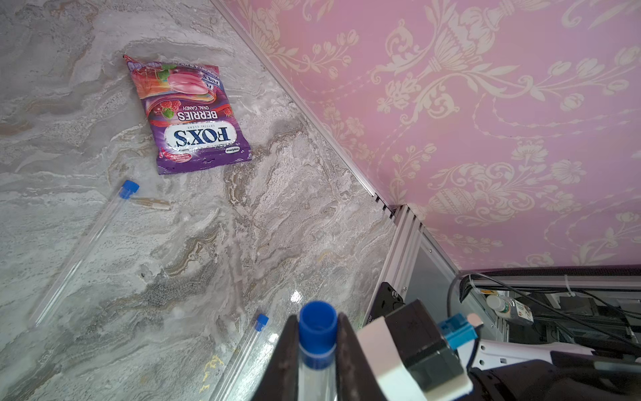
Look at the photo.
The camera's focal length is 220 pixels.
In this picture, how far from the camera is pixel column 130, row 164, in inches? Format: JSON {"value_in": 11.7}
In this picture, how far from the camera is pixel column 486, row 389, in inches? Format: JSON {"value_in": 6.6}
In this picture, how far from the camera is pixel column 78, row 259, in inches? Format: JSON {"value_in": 9.8}
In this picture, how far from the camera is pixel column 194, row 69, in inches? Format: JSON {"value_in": 13.6}
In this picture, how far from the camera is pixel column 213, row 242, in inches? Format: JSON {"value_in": 13.0}
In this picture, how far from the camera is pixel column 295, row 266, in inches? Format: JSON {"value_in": 15.5}
